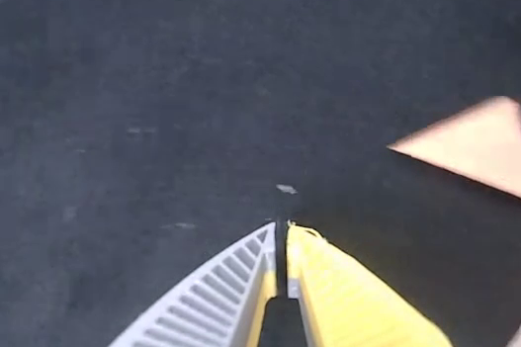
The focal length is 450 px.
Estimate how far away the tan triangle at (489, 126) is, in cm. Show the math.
Physical span: about 2.5 cm
Endpoints: (470, 178), (501, 97)
Span in the image = sqrt((501 - 470)^2 + (178 - 97)^2) = 87 px
Distance = focal length * physical span / span in the image = 450 * 2.5 / 87 = 12.9 cm
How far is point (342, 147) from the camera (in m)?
0.130
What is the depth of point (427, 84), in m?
0.129
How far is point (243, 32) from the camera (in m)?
0.124
